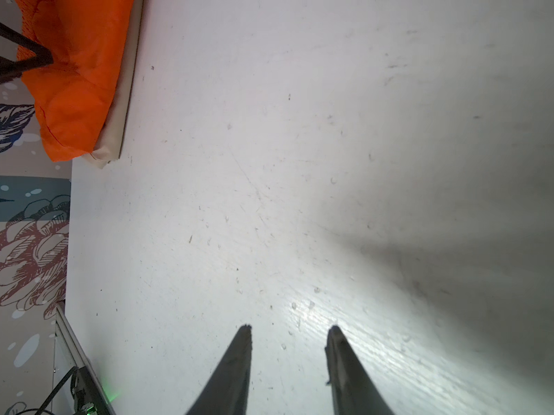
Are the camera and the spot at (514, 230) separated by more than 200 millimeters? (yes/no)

No

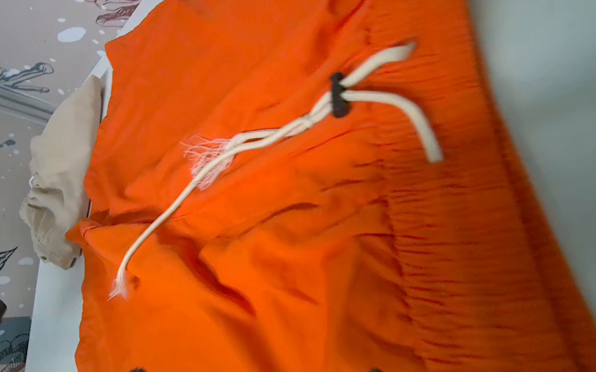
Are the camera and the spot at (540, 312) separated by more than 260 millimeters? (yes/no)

No

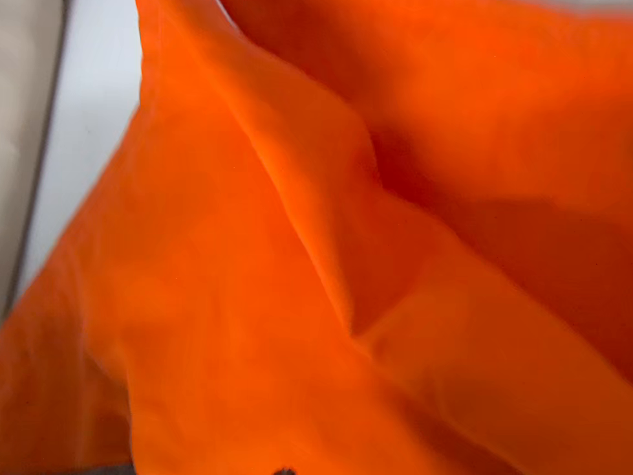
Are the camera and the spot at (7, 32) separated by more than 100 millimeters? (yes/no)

Yes

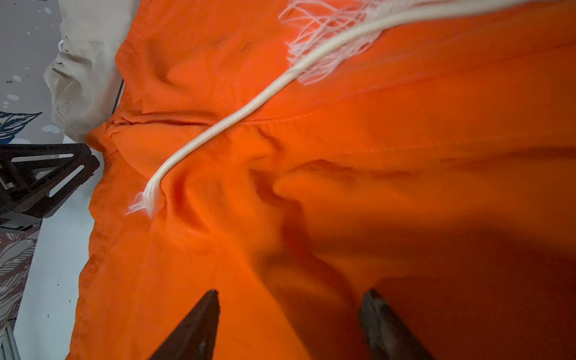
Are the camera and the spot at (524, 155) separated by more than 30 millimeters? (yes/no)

Yes

